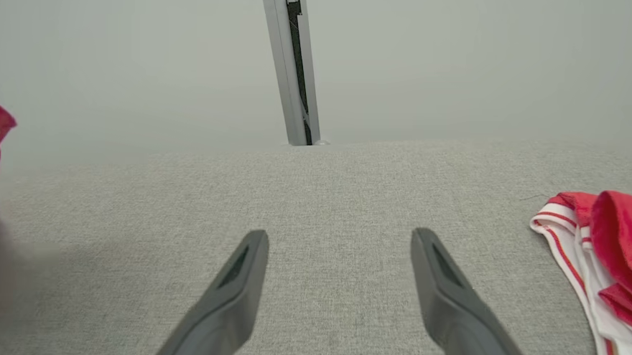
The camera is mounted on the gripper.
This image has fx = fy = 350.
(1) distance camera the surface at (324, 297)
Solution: Approximately 8.1 inches.
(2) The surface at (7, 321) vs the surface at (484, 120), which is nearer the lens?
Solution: The surface at (7, 321).
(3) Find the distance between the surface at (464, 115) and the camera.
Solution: Approximately 26.5 inches.
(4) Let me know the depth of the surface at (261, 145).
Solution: Approximately 28.9 inches.
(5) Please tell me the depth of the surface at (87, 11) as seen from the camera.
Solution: Approximately 24.9 inches.
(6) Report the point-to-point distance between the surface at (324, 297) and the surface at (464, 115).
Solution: Approximately 22.7 inches.
